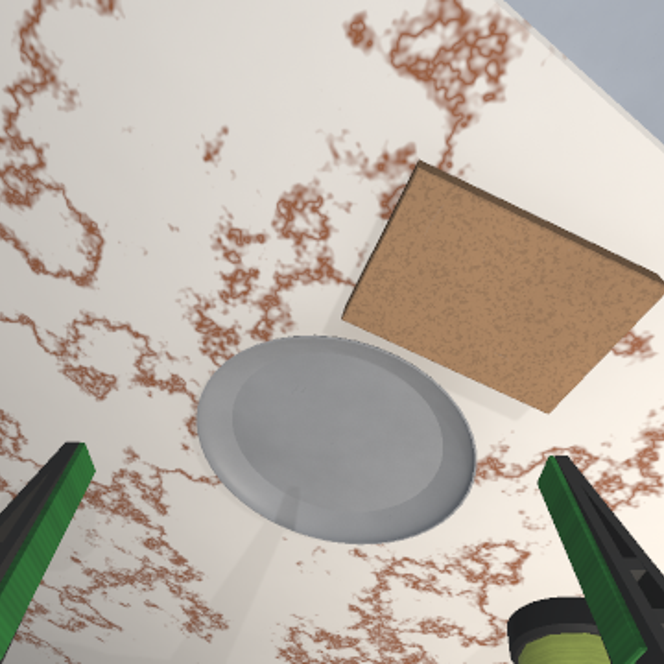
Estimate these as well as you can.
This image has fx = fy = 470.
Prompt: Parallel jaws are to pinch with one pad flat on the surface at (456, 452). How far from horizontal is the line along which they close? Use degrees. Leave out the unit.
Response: 61

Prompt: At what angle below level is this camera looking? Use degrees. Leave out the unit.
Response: 56

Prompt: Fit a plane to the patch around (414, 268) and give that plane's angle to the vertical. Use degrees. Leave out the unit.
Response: 90

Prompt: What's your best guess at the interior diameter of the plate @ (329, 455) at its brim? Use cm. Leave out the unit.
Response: 16

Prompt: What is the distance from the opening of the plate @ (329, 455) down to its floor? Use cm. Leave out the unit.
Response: 1

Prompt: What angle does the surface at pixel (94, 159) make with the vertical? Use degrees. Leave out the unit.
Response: 90

